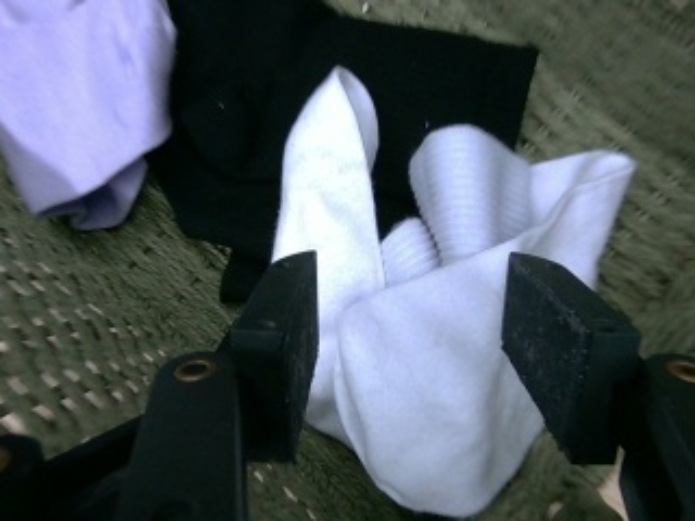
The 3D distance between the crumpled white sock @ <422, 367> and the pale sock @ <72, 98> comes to 18.0 centimeters.
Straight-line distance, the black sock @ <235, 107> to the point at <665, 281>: 19.5 centimeters.
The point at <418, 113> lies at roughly 19.8 centimeters from the camera.
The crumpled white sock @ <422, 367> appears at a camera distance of 15.8 centimeters.
